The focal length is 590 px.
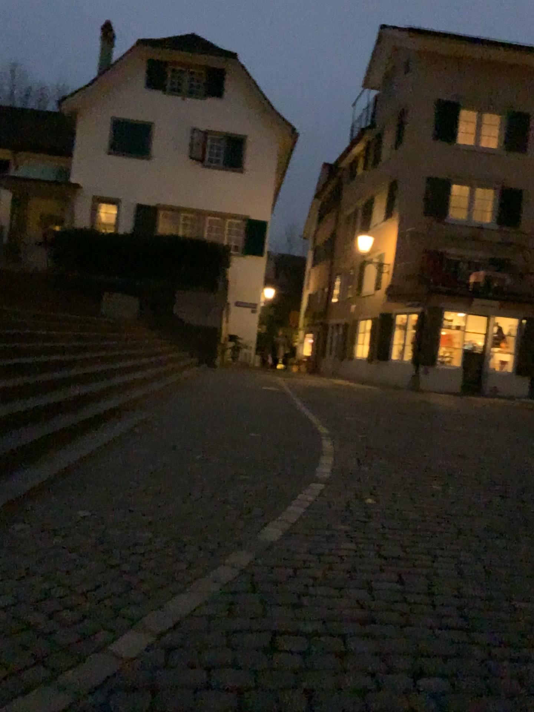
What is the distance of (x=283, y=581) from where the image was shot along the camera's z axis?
10.4 feet

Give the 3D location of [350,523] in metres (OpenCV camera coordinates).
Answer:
(0.60, 1.25, 4.24)

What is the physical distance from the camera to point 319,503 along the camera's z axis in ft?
15.3

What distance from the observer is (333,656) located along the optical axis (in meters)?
2.46

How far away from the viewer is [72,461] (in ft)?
15.7

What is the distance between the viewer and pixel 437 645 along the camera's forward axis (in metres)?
2.62

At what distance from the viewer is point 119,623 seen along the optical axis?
2.57 meters

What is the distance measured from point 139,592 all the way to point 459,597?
1.65 metres

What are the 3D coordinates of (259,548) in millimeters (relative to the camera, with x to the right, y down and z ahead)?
(-45, 1217, 3617)

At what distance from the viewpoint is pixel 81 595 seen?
274 centimetres

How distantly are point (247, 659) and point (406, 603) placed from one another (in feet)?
3.26

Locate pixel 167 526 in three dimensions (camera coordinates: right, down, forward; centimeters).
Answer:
(-63, 113, 377)

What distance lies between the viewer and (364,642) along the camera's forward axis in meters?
2.59

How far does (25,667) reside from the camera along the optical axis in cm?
218
